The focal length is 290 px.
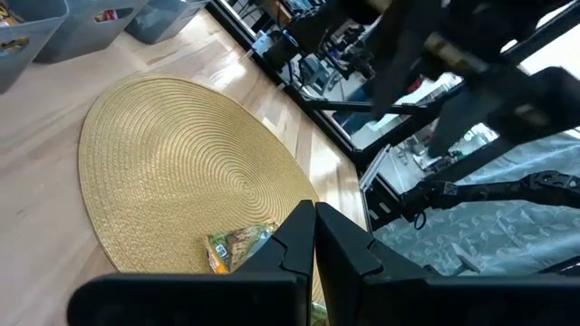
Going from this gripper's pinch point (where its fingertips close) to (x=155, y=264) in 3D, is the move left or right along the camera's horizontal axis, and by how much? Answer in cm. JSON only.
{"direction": "left", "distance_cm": 11.7}

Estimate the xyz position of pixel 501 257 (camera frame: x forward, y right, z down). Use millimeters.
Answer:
(2005, 1447, 638)

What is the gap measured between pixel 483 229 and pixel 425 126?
2016 mm

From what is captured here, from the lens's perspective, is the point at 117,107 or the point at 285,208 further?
the point at 285,208

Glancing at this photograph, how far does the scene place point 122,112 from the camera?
297 mm

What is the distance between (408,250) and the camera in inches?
97.92

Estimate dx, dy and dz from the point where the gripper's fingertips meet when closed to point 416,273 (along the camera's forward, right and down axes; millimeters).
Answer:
(-52, 15, 2)

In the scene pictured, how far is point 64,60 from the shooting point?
27.8cm

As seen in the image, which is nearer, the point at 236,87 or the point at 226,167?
the point at 226,167

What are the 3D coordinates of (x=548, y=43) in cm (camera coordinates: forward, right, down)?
(57.5, 50.8, -24.2)

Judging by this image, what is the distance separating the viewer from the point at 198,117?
0.393 m

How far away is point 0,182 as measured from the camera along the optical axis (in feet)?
0.607

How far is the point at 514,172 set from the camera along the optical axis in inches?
92.46

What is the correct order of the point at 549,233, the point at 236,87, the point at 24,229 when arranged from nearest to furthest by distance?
the point at 24,229 < the point at 236,87 < the point at 549,233

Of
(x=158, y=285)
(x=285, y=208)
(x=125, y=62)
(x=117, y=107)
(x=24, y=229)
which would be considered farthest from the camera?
(x=285, y=208)

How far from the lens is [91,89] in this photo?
28.4 centimetres

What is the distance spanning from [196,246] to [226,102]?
0.276 meters

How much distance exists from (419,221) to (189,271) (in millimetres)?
837

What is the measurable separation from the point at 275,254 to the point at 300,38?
688mm

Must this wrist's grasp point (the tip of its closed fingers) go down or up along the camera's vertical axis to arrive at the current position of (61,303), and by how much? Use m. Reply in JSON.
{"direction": "down", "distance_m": 0.063}

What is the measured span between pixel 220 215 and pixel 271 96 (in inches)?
15.88

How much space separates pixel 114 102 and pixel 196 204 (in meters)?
0.132

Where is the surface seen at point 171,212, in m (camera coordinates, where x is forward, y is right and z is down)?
(0.271, -0.112, 0.044)

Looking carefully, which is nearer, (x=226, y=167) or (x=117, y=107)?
(x=117, y=107)

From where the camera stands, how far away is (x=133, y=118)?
0.304 metres

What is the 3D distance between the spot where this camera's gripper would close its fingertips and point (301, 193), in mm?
381

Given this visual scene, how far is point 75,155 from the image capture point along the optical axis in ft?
0.765
